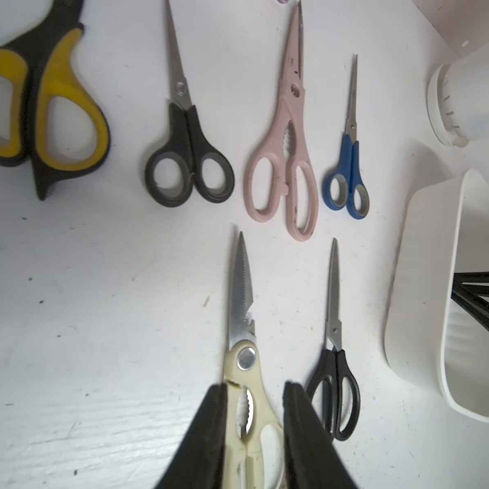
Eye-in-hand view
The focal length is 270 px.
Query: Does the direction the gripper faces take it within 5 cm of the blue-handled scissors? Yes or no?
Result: no
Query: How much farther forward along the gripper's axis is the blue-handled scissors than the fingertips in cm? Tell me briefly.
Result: Around 21.2 cm forward.
